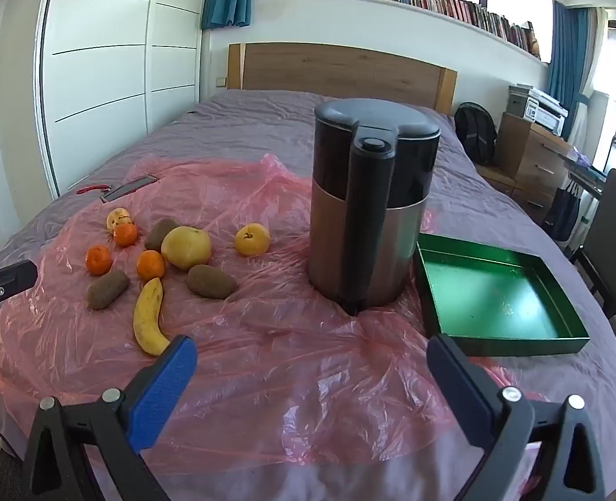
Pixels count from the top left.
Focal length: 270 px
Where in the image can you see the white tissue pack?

I can't see the white tissue pack here.

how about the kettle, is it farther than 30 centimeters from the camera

No.

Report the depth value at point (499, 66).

123.5 centimeters.

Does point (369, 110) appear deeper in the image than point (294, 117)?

No.

